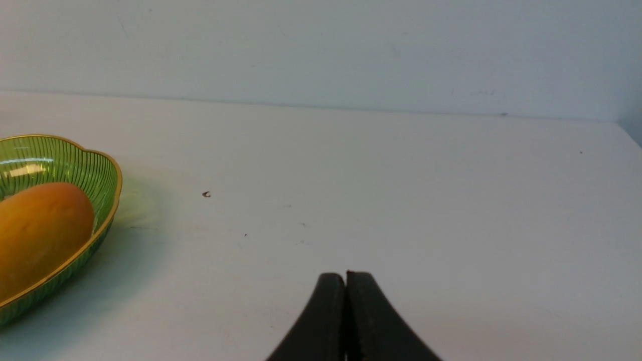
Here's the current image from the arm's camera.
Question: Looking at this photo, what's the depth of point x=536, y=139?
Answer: ~52.3 centimetres

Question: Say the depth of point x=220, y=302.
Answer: ~31.6 centimetres

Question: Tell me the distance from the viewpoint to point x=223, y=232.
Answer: ~37.6 centimetres

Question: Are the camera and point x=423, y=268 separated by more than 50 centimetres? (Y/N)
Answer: N

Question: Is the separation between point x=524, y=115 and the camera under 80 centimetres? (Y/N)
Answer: Y

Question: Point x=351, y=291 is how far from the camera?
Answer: ~10.2 centimetres

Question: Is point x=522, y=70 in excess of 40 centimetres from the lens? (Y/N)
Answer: Y

